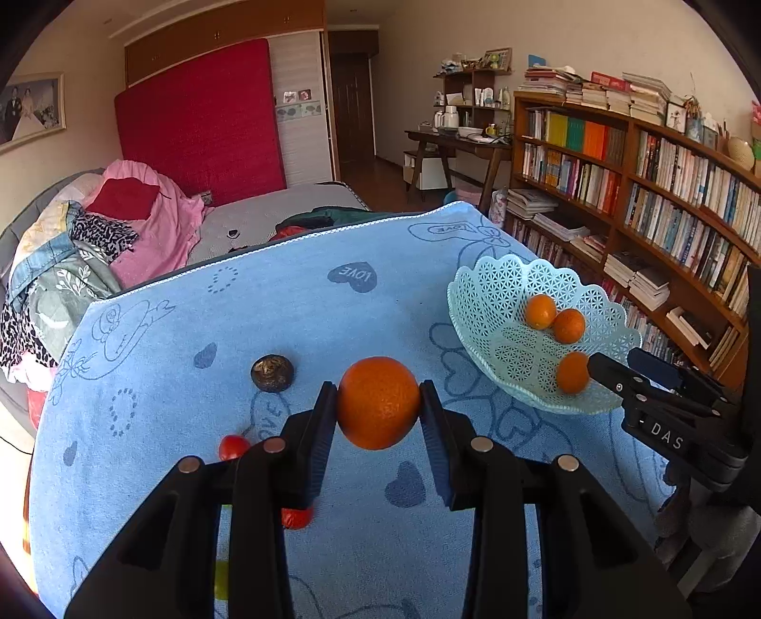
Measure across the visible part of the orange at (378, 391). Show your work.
Real size ≈ 3.6 cm
Endpoints: (378, 356), (378, 449)
Apparent size = 449 - 356 = 93 px
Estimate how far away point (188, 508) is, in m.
0.045
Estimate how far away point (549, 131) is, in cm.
123.1
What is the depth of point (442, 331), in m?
0.309
